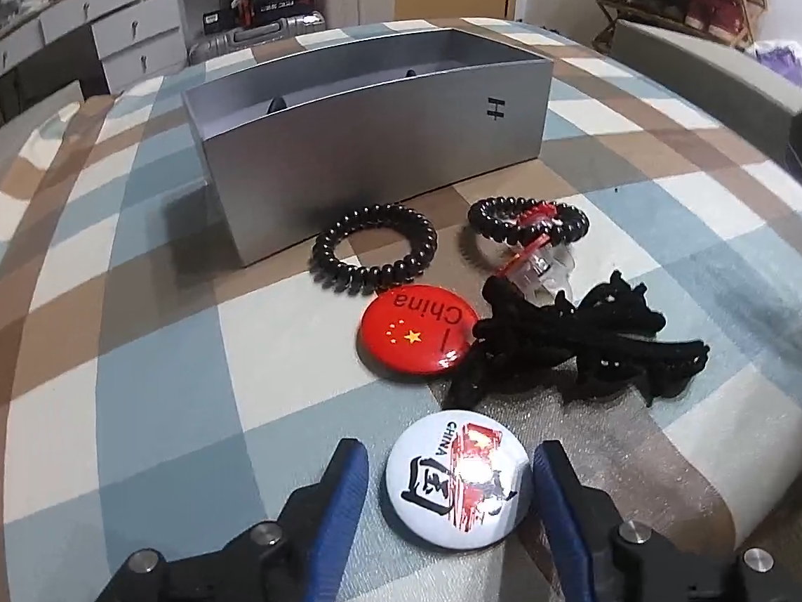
Would carrying the white round badge @ column 458, row 472 to the silver box @ column 400, row 116 move it farther from the camera or closer to the camera? -> farther
Imagine sliding the red badge @ column 415, row 329 to where the white round badge @ column 458, row 472 is: how far left/right, up/down and forward/back does it go, by the camera's axes? Report lengths in cm. Count right and down and forward as positive. -> [1.4, 4.0, -3.3]
In terms of width, is the red badge @ column 415, row 329 smaller than 2.1 centimeters? (Y/N) -> N.
